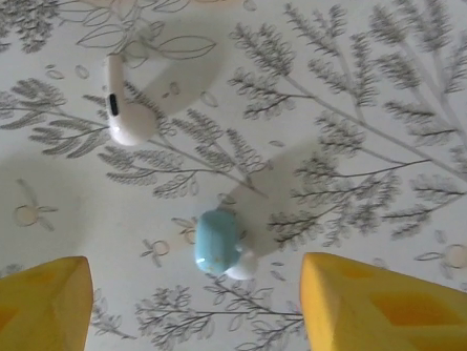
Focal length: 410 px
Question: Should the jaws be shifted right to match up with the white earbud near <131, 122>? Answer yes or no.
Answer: no

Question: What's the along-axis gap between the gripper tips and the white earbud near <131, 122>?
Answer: 5.7 cm more.

